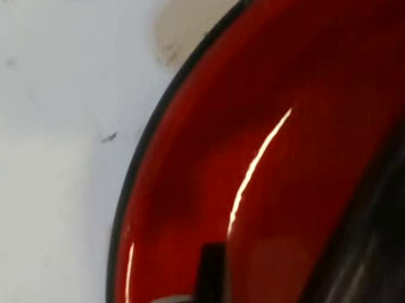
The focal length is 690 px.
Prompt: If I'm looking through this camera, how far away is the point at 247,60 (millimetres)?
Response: 199 mm.

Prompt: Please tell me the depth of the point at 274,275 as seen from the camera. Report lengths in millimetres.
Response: About 231 mm from the camera.

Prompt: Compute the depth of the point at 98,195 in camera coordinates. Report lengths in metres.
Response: It's about 0.241 m away.

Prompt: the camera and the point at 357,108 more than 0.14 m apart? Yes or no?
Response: Yes

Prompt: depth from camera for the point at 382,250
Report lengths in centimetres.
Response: It's roughly 18.6 cm from the lens.

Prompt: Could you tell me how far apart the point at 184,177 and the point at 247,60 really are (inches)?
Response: Estimated: 1.6 in.

